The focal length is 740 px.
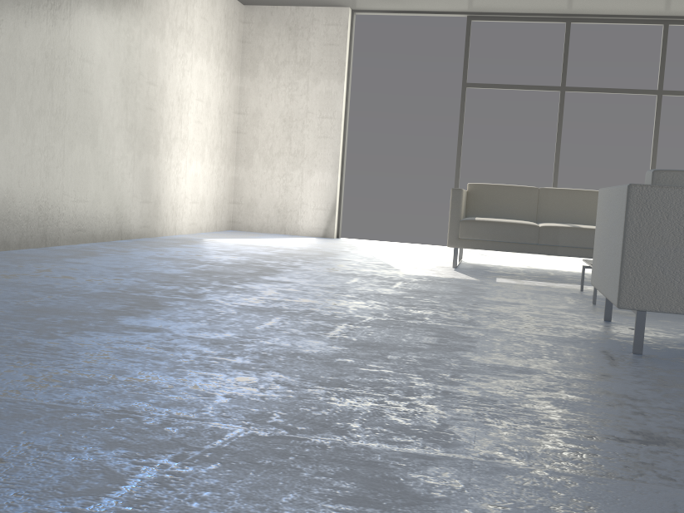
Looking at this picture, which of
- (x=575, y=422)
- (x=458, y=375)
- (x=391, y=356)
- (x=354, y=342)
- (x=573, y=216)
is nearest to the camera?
(x=575, y=422)

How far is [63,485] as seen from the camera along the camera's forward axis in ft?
3.89

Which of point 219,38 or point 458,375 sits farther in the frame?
point 219,38

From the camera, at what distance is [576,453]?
4.87 ft

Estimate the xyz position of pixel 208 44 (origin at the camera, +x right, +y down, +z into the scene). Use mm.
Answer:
(-1324, -2099, 7280)

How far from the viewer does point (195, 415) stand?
1581 mm

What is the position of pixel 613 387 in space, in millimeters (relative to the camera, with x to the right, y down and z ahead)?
(762, 368, 2060)

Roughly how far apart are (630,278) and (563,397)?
2.63 ft

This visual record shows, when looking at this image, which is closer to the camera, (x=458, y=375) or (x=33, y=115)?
(x=458, y=375)

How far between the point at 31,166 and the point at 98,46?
1162 millimetres

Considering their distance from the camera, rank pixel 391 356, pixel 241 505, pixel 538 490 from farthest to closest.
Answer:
pixel 391 356, pixel 538 490, pixel 241 505

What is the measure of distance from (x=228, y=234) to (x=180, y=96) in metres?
1.50

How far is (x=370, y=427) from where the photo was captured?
5.15 ft

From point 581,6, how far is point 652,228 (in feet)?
17.7

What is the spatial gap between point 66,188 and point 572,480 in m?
4.56

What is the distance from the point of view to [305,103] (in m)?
8.04

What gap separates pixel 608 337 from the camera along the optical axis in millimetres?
2889

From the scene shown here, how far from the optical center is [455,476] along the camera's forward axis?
4.34 ft

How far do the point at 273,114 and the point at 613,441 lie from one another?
698 cm

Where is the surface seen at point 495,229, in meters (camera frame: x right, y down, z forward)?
(1.12, -0.20, 5.36)

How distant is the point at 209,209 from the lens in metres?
7.67

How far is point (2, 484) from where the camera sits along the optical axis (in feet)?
3.85

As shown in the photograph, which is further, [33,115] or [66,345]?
[33,115]
